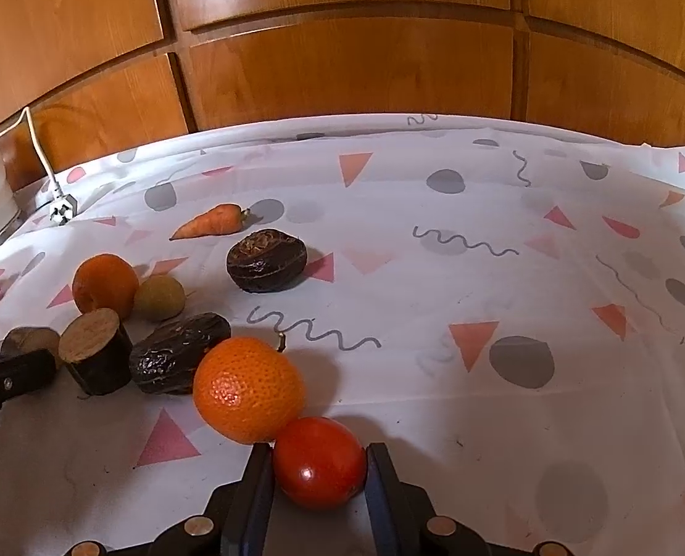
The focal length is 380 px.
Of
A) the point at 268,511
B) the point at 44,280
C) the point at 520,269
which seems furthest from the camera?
the point at 44,280

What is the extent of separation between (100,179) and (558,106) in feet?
1.857

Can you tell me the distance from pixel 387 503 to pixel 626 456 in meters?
0.105

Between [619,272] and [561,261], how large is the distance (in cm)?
4.5

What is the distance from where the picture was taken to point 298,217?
265mm

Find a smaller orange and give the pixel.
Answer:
[247,388]

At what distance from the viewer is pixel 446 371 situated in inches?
5.82

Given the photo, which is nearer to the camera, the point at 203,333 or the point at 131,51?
the point at 203,333

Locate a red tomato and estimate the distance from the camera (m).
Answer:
(319, 470), 0.097 m

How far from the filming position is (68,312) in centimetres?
20.0

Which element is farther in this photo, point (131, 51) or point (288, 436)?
point (131, 51)

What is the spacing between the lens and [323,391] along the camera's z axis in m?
0.144

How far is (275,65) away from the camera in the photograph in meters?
0.378

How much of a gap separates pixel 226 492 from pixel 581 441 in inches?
4.96

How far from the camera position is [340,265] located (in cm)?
21.5

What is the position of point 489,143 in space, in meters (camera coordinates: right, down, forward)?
(0.153, -0.147, 0.363)

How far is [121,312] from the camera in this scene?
0.592ft

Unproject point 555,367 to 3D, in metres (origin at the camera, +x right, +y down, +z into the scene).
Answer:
(0.094, 0.034, 0.144)

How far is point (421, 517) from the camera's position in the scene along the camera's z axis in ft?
0.242

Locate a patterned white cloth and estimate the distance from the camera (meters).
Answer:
[511,293], 0.187 meters
